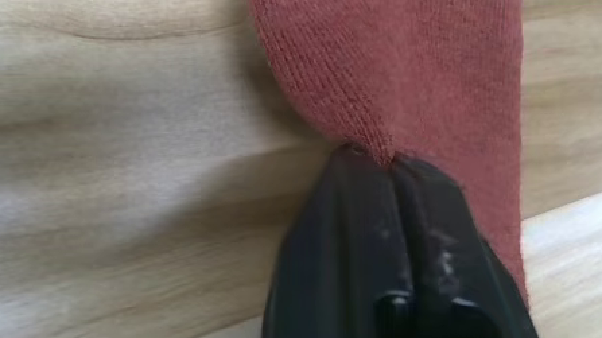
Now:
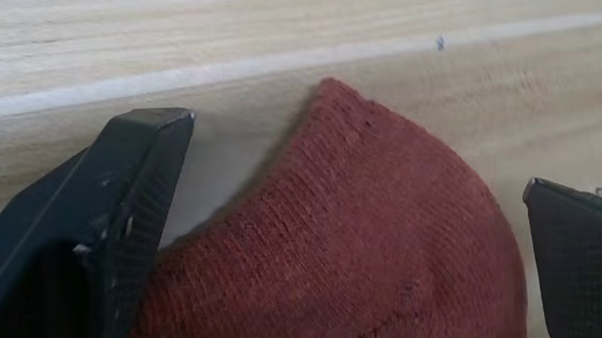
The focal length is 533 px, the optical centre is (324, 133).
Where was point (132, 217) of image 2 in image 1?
on the gripper
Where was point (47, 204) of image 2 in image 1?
on the gripper
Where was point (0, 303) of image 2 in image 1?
on the gripper
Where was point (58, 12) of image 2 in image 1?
out of view
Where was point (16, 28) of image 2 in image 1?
out of view
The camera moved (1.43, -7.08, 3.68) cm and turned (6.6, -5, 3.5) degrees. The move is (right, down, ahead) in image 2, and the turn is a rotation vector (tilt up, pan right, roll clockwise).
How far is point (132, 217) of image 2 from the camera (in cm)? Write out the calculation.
Match in image 1: it moves with the camera, so can't triangulate
Depth by eye: about 7.0 cm
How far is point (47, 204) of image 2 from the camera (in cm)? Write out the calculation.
Match in image 1: it moves with the camera, so can't triangulate
Depth by eye: about 6.5 cm
